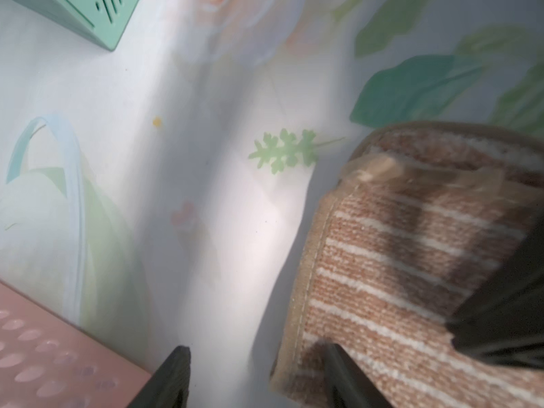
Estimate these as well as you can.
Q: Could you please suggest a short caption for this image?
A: A striped brown cloth item on a botanical-print surface, seen from a gripper's camera.
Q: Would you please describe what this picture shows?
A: A brown, white-striped piece of fabric lies on a pale surface printed with leaves and flowers, with dark gripper parts in front and parts of a pink and a green plastic object at the edges.
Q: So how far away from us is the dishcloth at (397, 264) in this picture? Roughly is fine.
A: 0.10 metres.
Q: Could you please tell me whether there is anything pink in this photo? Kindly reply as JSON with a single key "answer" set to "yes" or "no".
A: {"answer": "yes"}
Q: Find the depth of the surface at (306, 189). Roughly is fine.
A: Around 0.11 metres.
